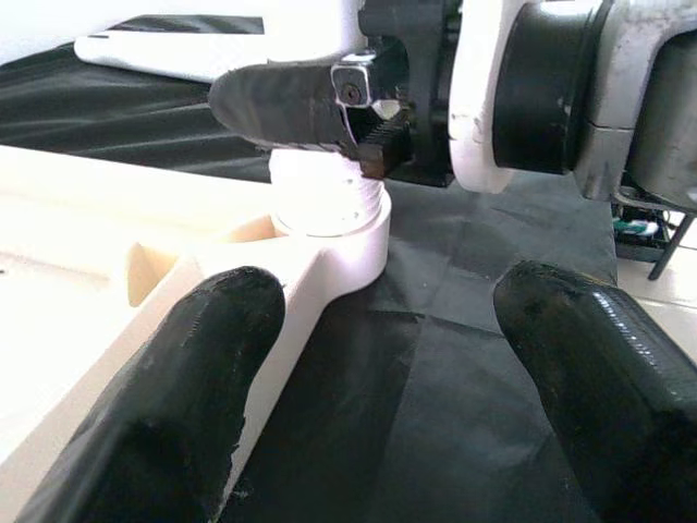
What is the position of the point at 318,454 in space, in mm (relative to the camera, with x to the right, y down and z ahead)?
(-14, 79, 178)

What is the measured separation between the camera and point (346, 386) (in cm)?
20.0

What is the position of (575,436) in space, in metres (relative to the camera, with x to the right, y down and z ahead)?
(0.037, 0.029, 0.072)

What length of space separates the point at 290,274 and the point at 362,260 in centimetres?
4.7

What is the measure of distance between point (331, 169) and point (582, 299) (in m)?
0.136

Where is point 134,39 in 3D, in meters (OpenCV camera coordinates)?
(-0.237, -0.240, 0.471)

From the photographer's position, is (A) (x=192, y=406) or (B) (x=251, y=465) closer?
(A) (x=192, y=406)

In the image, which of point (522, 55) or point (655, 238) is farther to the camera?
point (655, 238)

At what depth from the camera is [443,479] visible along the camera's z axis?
0.544 ft

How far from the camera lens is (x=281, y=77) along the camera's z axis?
149 mm

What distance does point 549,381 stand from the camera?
3.08 inches

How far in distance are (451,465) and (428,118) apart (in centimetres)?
13.0

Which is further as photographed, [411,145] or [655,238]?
[655,238]

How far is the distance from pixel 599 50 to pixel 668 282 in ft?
3.403

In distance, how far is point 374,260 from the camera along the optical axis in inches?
9.31

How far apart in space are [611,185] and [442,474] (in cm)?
12.0

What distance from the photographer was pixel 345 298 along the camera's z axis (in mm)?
242

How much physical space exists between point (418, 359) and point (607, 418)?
145mm

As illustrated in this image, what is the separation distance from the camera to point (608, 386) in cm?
6.4

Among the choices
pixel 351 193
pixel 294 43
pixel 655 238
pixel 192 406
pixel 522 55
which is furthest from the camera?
pixel 655 238

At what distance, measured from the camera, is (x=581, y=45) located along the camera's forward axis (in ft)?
0.319

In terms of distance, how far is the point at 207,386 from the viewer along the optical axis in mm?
64

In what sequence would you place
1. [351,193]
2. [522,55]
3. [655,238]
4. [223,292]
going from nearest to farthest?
[223,292], [522,55], [351,193], [655,238]
